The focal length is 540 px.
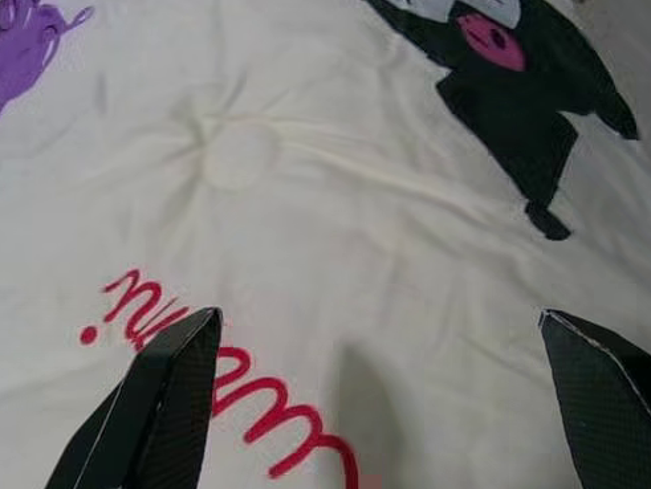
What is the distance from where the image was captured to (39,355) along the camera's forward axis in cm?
18.8

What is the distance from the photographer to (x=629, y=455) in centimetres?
7.7

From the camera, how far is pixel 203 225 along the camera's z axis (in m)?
0.20

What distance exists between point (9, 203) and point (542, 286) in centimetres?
23.6

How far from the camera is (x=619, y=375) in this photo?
0.264 ft

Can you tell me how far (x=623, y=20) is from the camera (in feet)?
2.89

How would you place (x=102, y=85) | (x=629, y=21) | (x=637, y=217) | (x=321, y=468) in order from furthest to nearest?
(x=629, y=21)
(x=102, y=85)
(x=637, y=217)
(x=321, y=468)

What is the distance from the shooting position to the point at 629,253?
7.00 inches

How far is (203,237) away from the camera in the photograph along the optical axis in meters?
0.20

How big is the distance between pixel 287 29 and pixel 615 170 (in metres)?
0.15

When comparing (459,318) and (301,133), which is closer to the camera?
(459,318)

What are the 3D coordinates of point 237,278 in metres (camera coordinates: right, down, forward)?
(-0.029, 0.011, 0.179)

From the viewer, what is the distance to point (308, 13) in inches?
9.80

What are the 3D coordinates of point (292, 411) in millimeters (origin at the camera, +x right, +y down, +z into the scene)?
(-9, 46, 148)

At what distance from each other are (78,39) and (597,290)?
298 mm

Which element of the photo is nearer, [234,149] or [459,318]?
[459,318]

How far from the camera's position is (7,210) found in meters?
0.25

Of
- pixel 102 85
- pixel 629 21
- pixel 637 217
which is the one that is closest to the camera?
pixel 637 217

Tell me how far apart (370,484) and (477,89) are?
158 millimetres

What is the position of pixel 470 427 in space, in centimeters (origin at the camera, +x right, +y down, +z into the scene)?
(3.7, 4.7, 13.4)

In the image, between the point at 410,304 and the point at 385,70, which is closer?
the point at 410,304

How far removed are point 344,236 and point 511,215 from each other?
56mm
